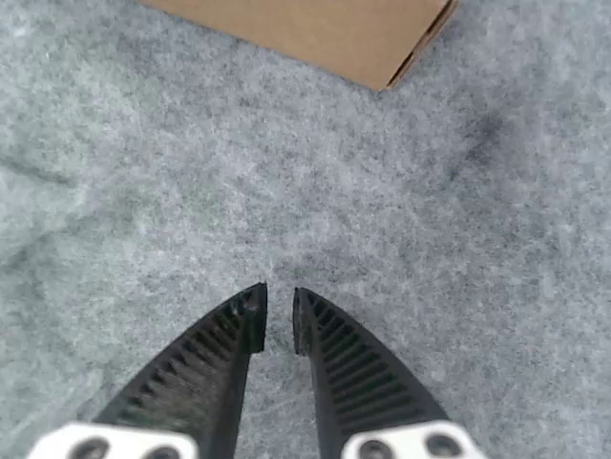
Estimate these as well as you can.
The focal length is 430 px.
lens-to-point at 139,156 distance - 5.5 inches
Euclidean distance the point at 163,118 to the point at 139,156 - 0.6 inches
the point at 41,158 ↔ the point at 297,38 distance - 3.5 inches
